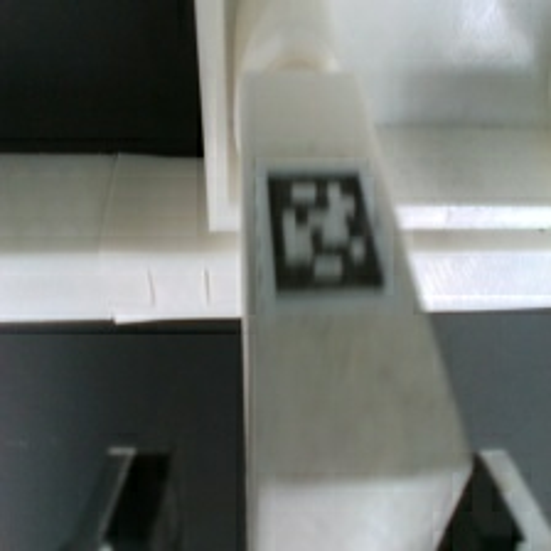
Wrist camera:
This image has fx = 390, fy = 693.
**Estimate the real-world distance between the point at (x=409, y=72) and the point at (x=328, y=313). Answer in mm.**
They're about 93 mm apart.

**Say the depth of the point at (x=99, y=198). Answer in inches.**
Around 5.3 in.

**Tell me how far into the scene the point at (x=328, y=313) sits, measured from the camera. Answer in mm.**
It's 70 mm away.

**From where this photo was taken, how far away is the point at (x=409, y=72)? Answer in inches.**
5.6 in.

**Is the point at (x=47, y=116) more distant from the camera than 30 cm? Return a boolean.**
False

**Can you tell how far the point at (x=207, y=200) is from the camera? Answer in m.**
0.127 m, roughly.

